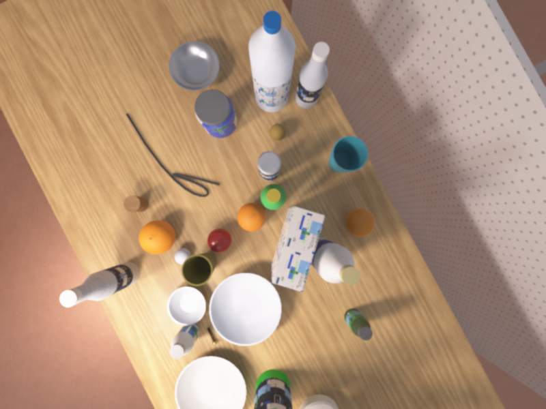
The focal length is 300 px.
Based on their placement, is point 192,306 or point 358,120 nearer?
point 192,306

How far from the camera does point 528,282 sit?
0.87m

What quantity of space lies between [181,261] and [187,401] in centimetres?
35.1

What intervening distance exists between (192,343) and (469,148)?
87.9cm

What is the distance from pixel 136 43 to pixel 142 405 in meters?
1.67

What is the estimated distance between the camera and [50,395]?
5.043ft

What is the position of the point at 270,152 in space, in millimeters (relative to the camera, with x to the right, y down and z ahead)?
(-5, -114, 653)

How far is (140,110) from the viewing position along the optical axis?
789 millimetres

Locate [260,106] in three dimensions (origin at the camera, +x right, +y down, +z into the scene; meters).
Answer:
(-0.033, -0.257, 0.783)

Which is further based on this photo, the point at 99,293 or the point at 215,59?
the point at 215,59

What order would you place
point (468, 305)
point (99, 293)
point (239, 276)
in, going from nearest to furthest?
point (99, 293)
point (239, 276)
point (468, 305)

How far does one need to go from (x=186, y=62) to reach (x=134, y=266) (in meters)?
0.55

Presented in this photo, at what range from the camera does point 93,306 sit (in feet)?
5.09

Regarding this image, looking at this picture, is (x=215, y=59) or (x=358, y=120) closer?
(x=215, y=59)

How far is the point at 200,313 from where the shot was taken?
754 mm

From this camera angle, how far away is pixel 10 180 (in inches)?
61.85

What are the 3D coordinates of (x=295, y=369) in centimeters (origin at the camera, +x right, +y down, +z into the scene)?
(5.9, 42.7, 77.0)

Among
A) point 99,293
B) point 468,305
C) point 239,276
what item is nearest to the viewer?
point 99,293

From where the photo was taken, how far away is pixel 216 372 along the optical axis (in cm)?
76.4

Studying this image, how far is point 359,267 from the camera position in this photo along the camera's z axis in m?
0.78

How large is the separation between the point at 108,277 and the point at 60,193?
0.31 m

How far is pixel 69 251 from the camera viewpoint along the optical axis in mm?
1561

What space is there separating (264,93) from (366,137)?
860 mm
